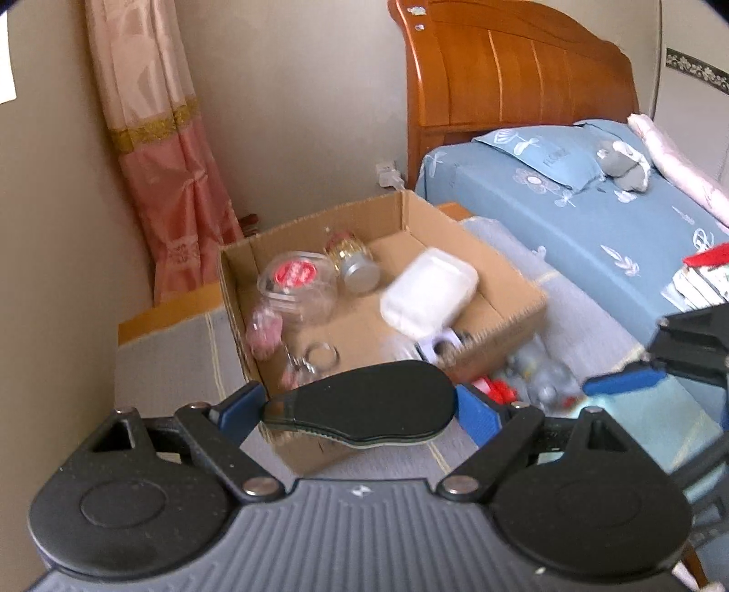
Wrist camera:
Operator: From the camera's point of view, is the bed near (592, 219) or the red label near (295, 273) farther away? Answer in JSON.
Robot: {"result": "bed"}
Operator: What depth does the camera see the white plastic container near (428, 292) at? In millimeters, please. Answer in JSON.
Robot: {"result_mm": 302}
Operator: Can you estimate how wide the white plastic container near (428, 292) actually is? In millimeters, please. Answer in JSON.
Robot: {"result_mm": 65}
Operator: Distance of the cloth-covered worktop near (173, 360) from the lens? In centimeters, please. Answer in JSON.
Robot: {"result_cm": 32.9}
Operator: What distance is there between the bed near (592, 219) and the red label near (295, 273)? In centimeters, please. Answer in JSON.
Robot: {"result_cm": 77.9}
